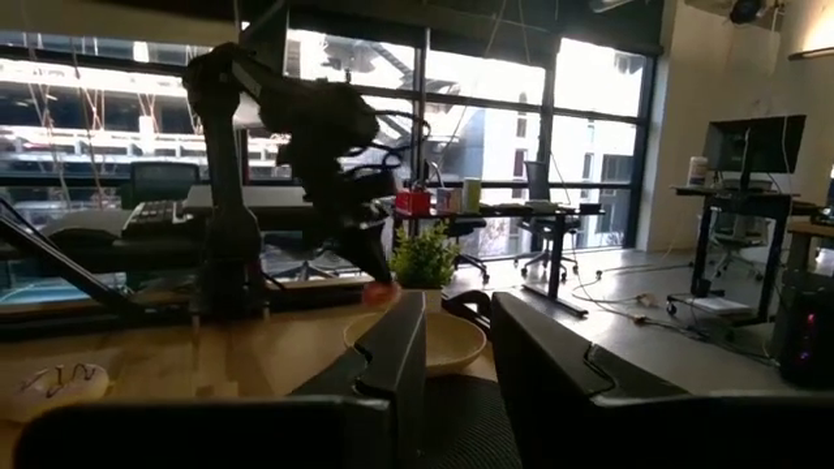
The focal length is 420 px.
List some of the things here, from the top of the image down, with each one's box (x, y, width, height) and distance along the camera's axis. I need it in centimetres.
- black computer monitor: [704, 115, 103, 58], 267.6 cm
- white plastic container: [687, 156, 22, 30], 307.3 cm
- black office chair: [513, 162, 68, 119], 409.4 cm
- black office chair: [121, 162, 80, 46], 282.8 cm
- white plastic container: [461, 177, 20, 37], 271.2 cm
- black office chair: [709, 178, 64, 103], 387.4 cm
- black desk: [672, 186, 146, 140], 275.1 cm
- black desk: [394, 205, 208, 113], 339.3 cm
- black office chair: [446, 218, 44, 66], 288.7 cm
- green potted plant: [390, 223, 69, 90], 67.3 cm
- black desk: [0, 238, 202, 36], 89.9 cm
- black computer tower: [774, 292, 60, 96], 221.3 cm
- beige bowl: [344, 313, 142, 64], 61.4 cm

